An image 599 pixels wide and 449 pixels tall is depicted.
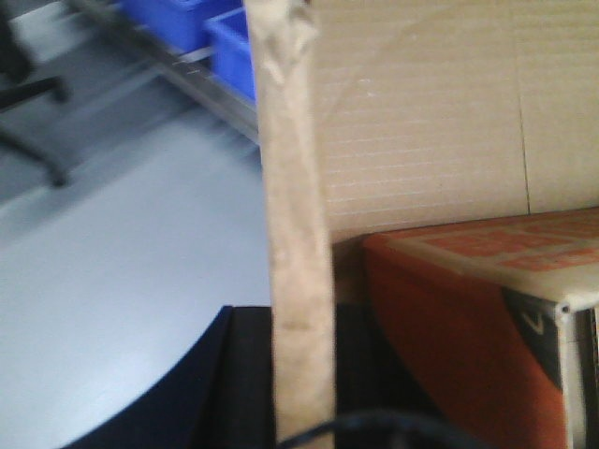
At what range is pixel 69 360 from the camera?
41.84 inches

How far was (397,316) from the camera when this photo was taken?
0.204 metres

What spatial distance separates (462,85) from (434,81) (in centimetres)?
1.7

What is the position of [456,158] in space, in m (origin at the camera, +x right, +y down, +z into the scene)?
(0.093, -0.025, 0.255)

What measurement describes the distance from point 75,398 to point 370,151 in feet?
3.515

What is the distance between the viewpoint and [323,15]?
252mm

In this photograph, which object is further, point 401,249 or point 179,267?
point 179,267

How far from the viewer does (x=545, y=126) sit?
274 mm

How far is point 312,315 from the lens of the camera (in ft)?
0.259

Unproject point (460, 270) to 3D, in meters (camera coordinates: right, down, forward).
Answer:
(0.056, 0.022, 0.152)

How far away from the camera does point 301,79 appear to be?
0.076 m

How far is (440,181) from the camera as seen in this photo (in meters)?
0.260

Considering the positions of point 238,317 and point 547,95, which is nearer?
point 238,317

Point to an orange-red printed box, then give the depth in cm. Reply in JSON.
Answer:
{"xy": [468, 319], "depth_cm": 14.7}

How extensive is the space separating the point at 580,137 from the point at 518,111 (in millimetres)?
45

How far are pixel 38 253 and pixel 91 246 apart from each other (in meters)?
0.121

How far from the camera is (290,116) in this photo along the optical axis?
7.6cm

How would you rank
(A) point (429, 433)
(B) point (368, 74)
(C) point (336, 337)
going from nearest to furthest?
(A) point (429, 433) → (C) point (336, 337) → (B) point (368, 74)
